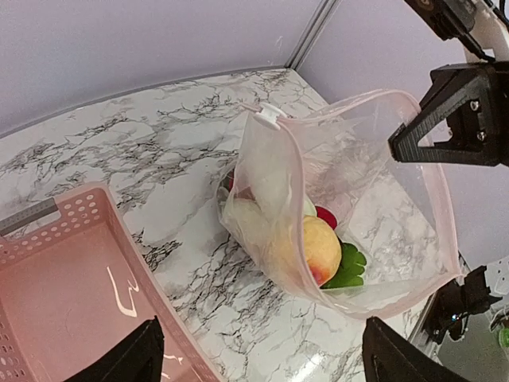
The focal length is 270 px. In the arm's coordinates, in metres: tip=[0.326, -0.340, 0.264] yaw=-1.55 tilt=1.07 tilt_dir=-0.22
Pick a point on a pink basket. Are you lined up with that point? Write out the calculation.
Pink basket: at (78, 286)
Going straight down, the gripper lands at: (194, 346)
Error right in the image ≈ -0.144 m
Error up in the image ≈ 0.053 m
Image right, in the arm's axes = (cos(yaw), sin(yaw)) = (cos(-1.55), sin(-1.55)) = (0.021, -1.000)
Image up, in the arm's axes = (-sin(yaw), cos(yaw)) = (1.000, 0.021)
Move = error right × image right + error up × image up = -0.144 × (0.021, -1.000) + 0.053 × (1.000, 0.021) = (0.050, 0.145) m
New position = tip + move = (0.326, -0.340) + (0.050, 0.145) = (0.376, -0.195) m
Length of the move = √(0.050² + 0.145²) = 0.153 m
Lined up (within 0.02 m)? 0.153 ≥ 0.02, so no
